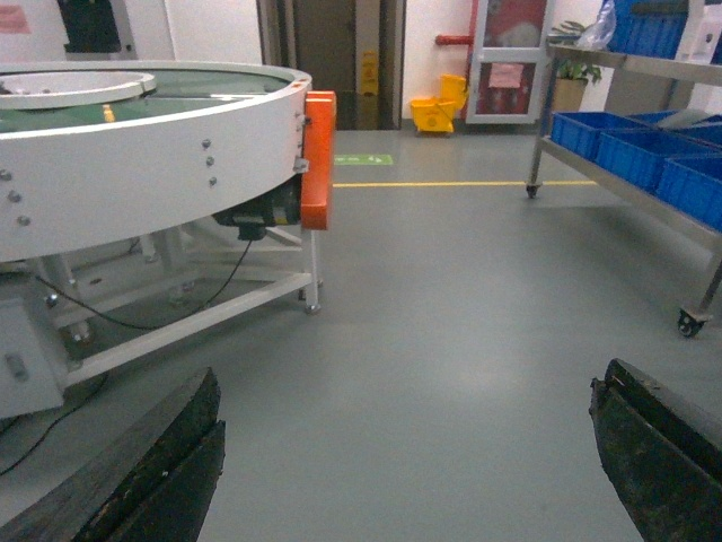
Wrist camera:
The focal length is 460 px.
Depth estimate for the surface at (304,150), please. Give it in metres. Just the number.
1.43
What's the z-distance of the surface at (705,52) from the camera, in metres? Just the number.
1.78
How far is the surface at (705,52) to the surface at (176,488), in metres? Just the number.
2.36
